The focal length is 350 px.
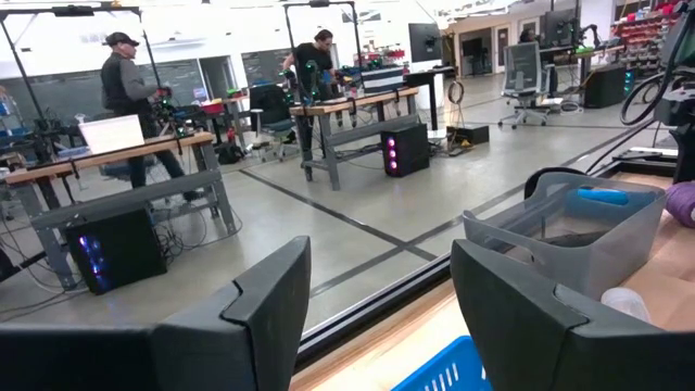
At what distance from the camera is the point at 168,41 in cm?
411.3

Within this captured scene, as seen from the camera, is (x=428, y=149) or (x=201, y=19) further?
(x=201, y=19)

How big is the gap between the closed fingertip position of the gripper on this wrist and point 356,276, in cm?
194.3

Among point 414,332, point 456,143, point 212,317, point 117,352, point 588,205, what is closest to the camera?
point 117,352

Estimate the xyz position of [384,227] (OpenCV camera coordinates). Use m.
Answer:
(0.251, 0.207, 2.526)

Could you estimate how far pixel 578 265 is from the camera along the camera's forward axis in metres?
0.304

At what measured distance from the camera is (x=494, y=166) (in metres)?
3.323

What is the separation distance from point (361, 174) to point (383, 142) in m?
0.497

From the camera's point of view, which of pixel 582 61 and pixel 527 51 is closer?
pixel 527 51

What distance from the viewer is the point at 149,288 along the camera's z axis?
223.9 centimetres

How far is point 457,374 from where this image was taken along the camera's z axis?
24.3cm

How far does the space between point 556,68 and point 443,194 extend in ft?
9.395

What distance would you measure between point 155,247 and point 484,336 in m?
2.646

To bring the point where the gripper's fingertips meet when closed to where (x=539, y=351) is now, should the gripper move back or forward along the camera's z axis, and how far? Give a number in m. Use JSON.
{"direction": "back", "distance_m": 0.042}

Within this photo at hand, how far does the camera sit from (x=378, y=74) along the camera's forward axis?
3343 mm

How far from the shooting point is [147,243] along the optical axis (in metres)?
2.325

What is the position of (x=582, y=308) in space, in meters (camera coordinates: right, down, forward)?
(0.043, 0.020, 0.065)

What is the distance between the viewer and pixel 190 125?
2.677 meters

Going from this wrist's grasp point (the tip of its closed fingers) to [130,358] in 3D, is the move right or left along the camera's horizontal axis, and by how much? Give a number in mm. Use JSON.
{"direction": "left", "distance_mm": 32}

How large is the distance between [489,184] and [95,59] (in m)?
4.123

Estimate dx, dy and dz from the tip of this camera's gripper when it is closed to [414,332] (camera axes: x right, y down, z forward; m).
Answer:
(0.053, 0.113, 0.235)

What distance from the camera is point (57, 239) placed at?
88.28 inches

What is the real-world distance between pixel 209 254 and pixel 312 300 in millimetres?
1082

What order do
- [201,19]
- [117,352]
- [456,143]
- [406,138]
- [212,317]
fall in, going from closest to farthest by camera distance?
[117,352]
[212,317]
[406,138]
[456,143]
[201,19]

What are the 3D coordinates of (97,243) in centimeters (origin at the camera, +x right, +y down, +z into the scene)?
(-159.6, 28.6, 220.1)

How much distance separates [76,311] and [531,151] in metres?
3.958

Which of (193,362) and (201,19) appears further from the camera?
(201,19)
